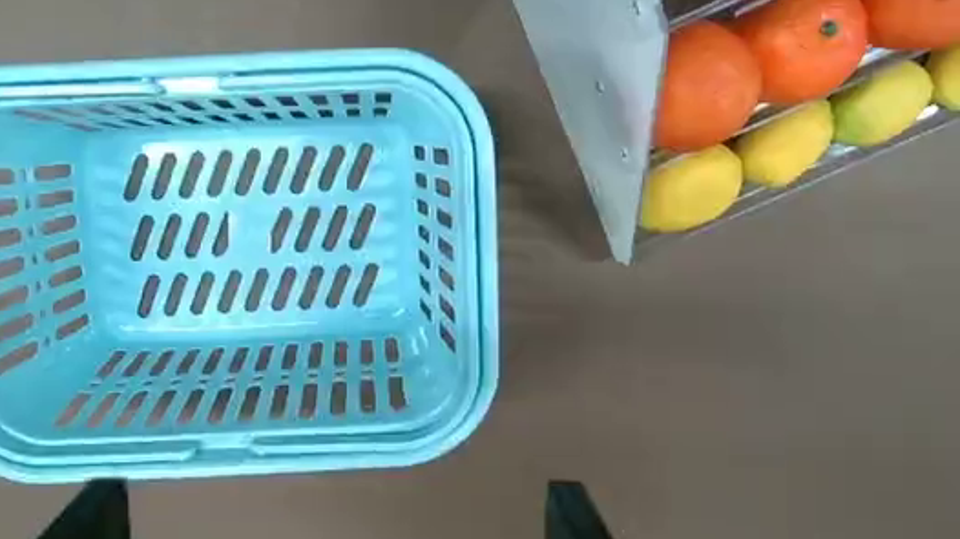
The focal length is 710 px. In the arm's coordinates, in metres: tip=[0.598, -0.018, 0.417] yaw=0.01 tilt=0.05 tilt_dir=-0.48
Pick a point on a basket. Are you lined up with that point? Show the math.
Basket: pixel (194, 273)
Going straight down, the gripper lands at: (356, 248)
Gap right in the image ≈ -0.130 m
Gap up in the image ≈ -0.019 m
Image right, in the arm's axes = (cos(yaw), sin(yaw)) = (cos(0.01), sin(0.01)) = (1.000, 0.010)
Image up, in the arm's axes = (-sin(yaw), cos(yaw)) = (-0.010, 1.000)
Move = gap right × image right + gap up × image up = -0.130 × (1.000, 0.010) + (-0.019) × (-0.010, 1.000) = (-0.130, -0.020) m
New position = tip + move = (0.598, -0.018) + (-0.130, -0.020) = (0.468, -0.038) m
Distance to move = √((-0.130)² + (-0.020)²) = 0.132 m
Lined up (within 0.02 m)? 0.132 ≥ 0.02, so no
